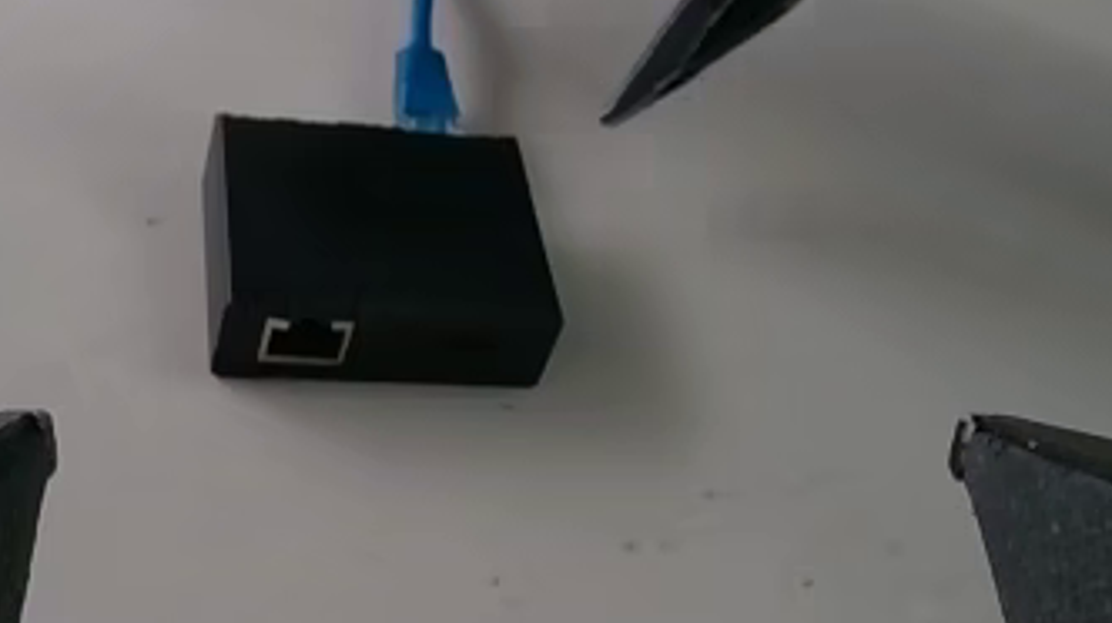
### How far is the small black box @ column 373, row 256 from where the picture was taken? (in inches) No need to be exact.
8 inches.

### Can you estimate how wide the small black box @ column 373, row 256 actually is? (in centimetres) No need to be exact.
Close to 6 centimetres.

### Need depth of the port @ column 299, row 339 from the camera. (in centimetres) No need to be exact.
Approximately 21 centimetres.

